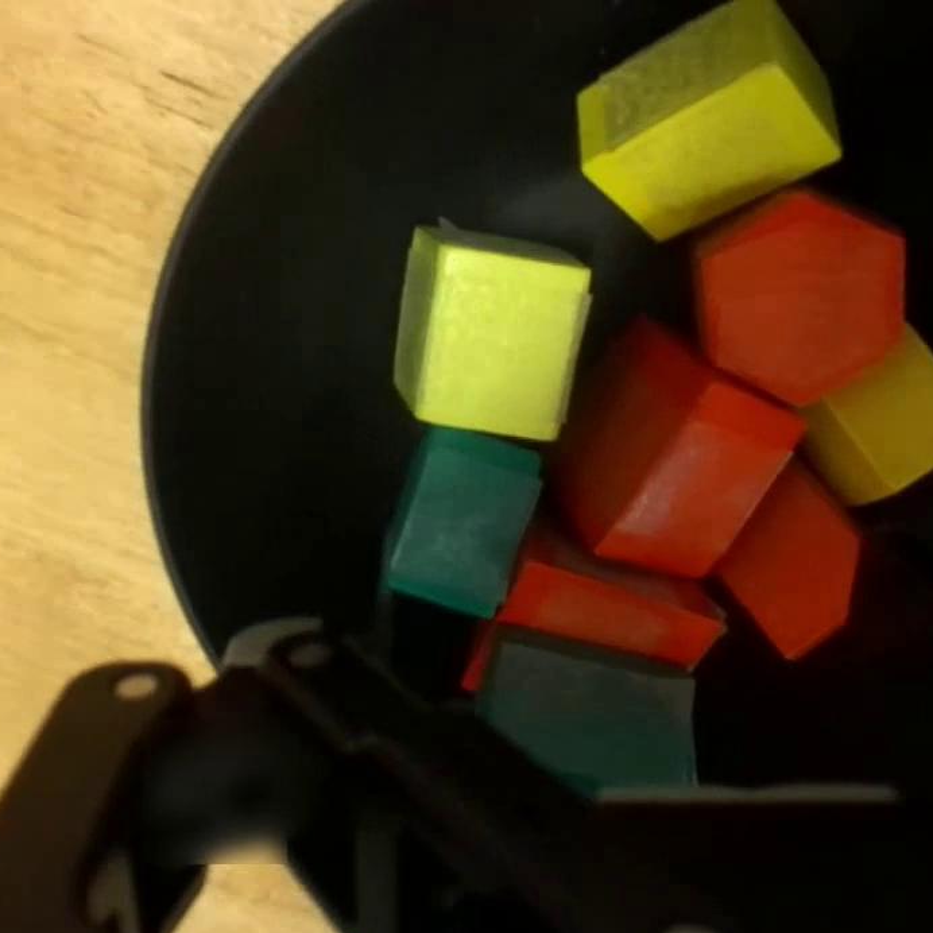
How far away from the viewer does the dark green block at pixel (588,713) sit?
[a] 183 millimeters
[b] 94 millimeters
a

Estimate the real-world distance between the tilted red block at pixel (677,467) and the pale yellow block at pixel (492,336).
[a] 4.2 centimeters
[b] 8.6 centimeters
a

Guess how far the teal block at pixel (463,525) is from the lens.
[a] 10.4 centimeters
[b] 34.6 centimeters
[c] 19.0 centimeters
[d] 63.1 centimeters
c

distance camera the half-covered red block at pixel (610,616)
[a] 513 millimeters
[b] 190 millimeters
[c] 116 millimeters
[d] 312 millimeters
b

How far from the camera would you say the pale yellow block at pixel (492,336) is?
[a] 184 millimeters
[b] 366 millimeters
a

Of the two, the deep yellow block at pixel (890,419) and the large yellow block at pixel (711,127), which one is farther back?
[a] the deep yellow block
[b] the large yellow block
a

